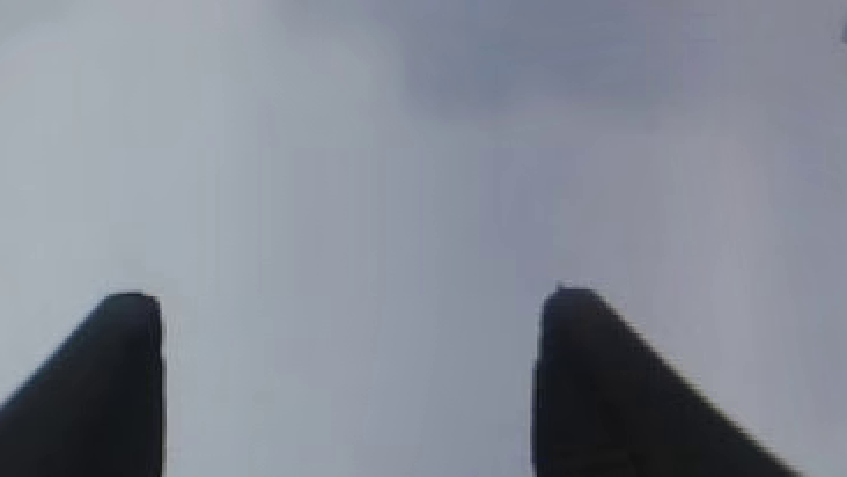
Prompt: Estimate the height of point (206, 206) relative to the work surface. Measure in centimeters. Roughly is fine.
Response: 0

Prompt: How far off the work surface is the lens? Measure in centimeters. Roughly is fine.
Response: 26

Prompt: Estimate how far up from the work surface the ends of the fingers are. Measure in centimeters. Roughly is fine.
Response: 14

